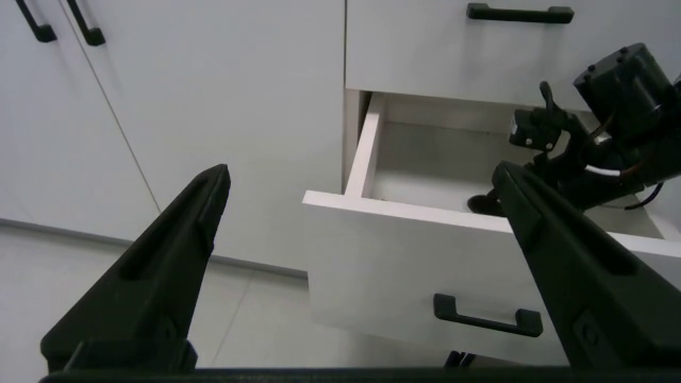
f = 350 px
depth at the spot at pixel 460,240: 278 millimeters
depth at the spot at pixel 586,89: 316 millimeters
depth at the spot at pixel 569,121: 339 millimeters
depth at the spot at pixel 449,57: 407 millimeters
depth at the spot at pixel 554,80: 403 millimeters
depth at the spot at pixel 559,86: 406 millimeters
